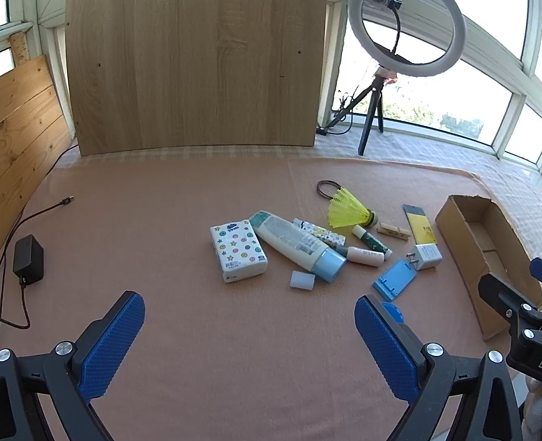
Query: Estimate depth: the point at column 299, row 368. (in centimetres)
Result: 23.9 centimetres
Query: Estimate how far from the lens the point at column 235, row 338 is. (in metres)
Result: 0.256 metres
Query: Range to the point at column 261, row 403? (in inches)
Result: 8.2 inches
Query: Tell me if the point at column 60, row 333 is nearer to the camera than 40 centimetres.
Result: Yes
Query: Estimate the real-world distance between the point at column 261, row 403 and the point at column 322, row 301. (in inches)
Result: 5.6 inches
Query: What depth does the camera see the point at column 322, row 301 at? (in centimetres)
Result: 29.8 centimetres
